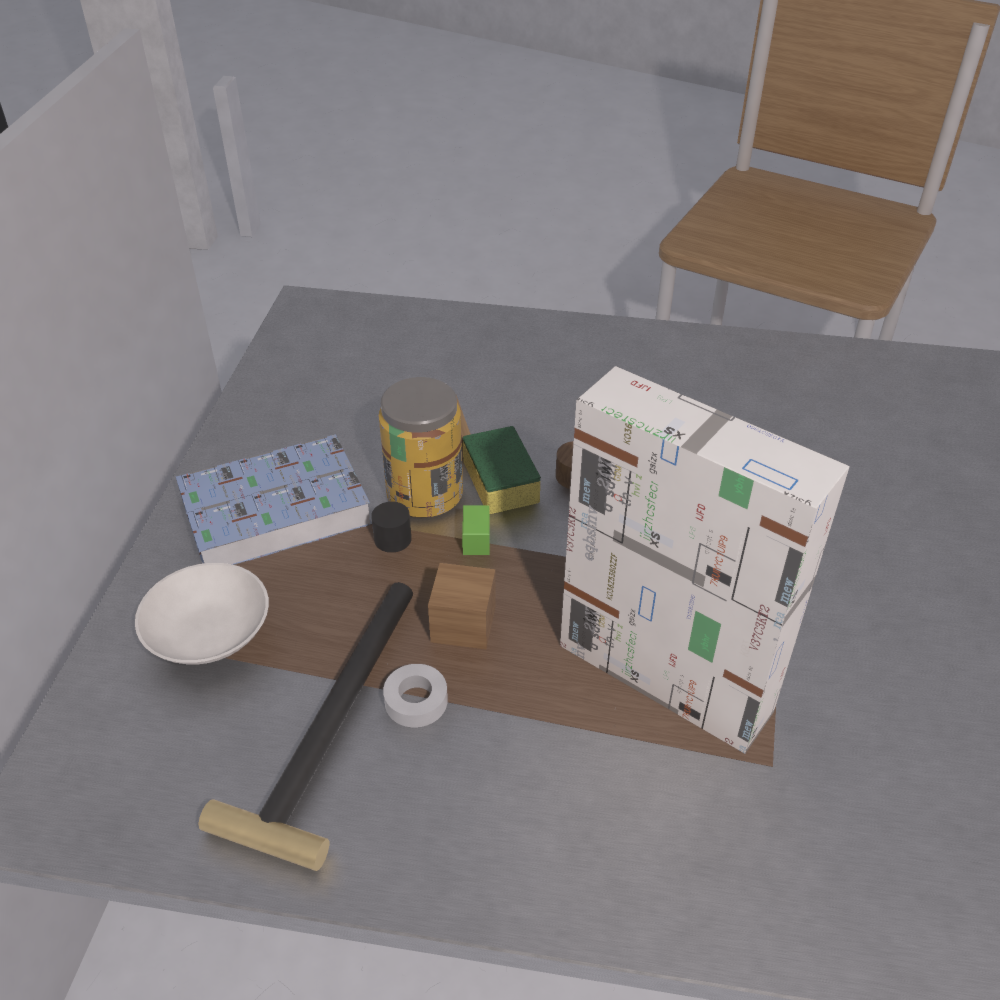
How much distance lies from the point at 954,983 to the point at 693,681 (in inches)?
12.14

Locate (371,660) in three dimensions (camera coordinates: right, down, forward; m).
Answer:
(-0.125, 0.156, 1.018)

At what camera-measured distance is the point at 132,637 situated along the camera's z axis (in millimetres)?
1064

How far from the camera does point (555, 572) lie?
1.13m

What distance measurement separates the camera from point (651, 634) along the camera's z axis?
3.122ft

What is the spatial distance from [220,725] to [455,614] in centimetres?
24.5

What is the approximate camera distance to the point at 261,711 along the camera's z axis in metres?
1.00

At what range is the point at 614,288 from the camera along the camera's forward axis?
8.942 feet

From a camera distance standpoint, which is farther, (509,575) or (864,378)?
(864,378)

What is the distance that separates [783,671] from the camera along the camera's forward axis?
3.088 feet

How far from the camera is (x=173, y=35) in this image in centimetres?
251.9

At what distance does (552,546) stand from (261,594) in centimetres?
31.8

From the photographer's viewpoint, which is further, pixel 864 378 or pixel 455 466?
pixel 864 378

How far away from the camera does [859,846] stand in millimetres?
899

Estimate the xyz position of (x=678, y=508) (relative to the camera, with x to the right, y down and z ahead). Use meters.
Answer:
(0.143, 0.007, 0.838)

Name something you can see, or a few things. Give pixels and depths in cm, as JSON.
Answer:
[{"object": "box", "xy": [691, 551], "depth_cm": 85.6}]

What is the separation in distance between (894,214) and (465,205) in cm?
134.7

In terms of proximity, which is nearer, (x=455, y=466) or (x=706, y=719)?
(x=706, y=719)
